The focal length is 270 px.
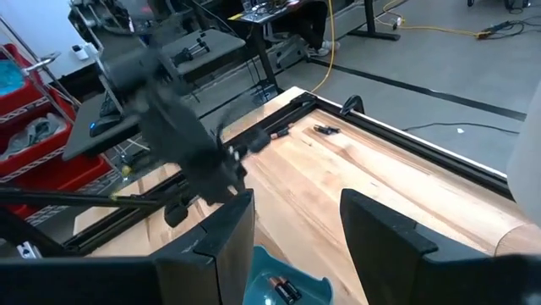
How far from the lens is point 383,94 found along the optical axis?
2299 mm

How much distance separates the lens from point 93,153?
100.9 centimetres

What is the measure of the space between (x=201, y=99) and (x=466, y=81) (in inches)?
106.12

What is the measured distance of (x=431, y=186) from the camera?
0.472 m

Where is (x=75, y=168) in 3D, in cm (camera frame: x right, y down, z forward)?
(-155.4, 11.9, 209.8)

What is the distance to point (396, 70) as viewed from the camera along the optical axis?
99.58 inches

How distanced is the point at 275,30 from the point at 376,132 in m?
2.802

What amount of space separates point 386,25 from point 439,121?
207.7 cm

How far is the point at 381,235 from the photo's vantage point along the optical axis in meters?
0.073

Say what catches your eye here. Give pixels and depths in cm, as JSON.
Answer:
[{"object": "teal bin", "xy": [314, 289], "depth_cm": 39.0}]

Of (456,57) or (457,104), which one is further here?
(456,57)

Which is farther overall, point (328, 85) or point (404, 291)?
point (328, 85)

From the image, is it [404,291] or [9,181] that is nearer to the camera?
[404,291]

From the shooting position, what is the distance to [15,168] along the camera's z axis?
187.7 cm

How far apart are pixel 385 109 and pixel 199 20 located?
1484 mm

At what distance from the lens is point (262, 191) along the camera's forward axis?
603mm

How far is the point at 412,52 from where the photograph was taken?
268.5cm

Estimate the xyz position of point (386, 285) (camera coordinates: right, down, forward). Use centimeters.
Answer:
(2.9, 3.5, 7.1)
